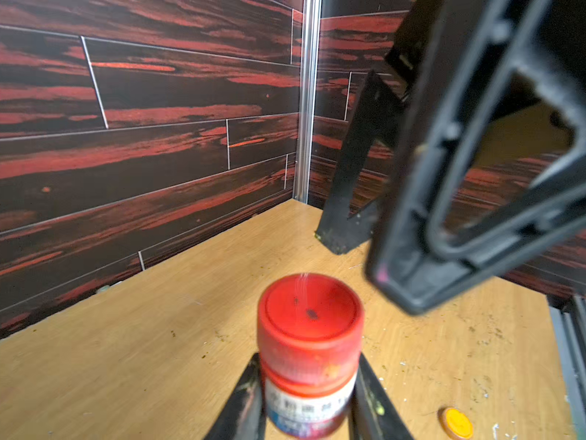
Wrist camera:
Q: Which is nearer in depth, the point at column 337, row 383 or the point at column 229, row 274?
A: It's the point at column 337, row 383.
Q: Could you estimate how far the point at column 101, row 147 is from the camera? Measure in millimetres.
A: About 391 mm from the camera.
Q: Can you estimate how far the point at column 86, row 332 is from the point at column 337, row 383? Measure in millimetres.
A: Around 472 mm, point to point.
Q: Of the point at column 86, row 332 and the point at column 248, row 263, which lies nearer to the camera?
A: The point at column 86, row 332 is in front.
